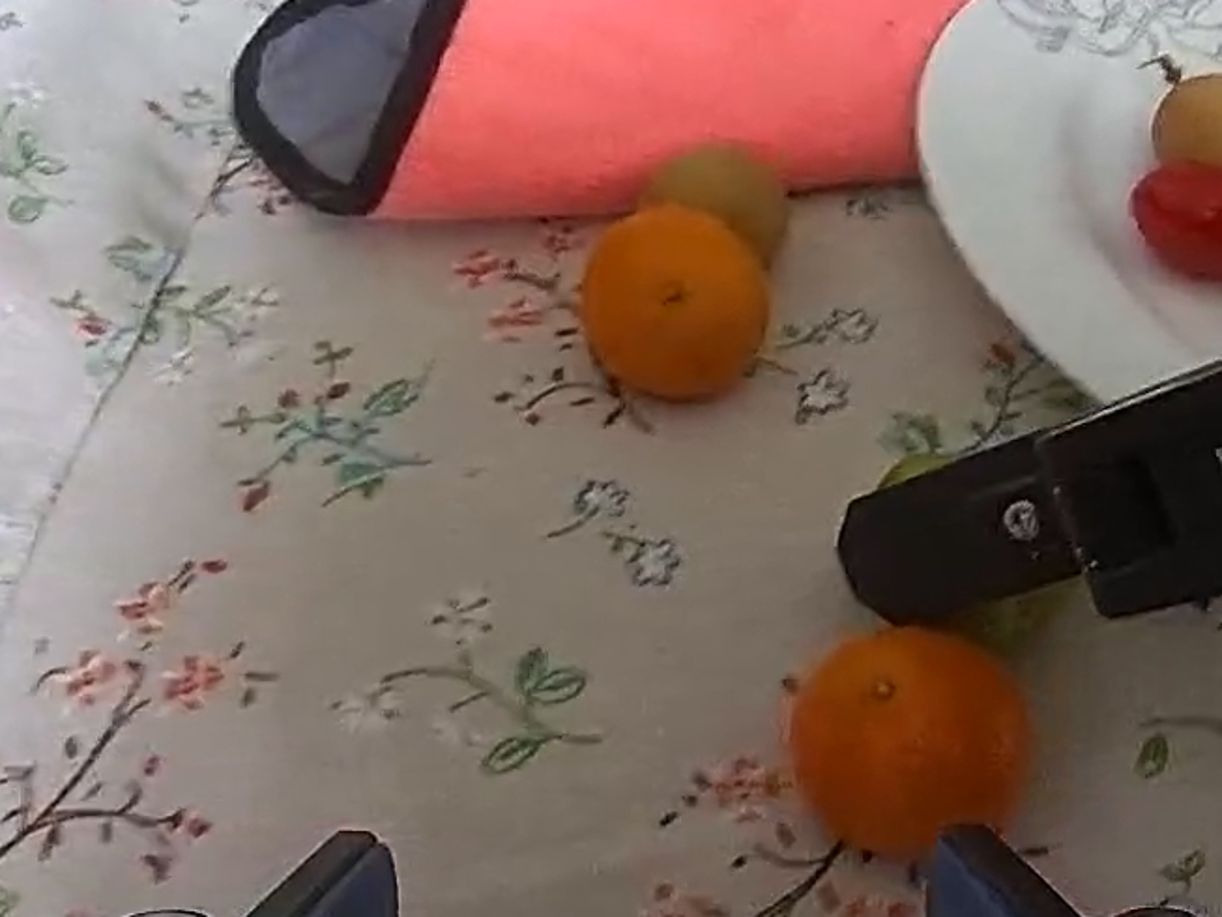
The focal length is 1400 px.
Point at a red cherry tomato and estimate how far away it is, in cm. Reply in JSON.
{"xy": [1202, 221], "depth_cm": 24.4}
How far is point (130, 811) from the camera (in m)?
0.207
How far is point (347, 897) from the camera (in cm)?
12.2
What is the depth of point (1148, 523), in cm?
12.3
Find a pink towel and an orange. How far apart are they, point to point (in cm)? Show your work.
Pink towel: at (597, 27), depth: about 28.0 cm
Orange: at (910, 728), depth: about 18.2 cm
Offset in the image plane: about 13.9 cm
Depth offset = 28.0 - 18.2 = 9.8 cm
Total distance = sqrt(offset in the image plane^2 + depth offset^2) = sqrt(13.9^2 + 9.8^2) = 17.0 cm
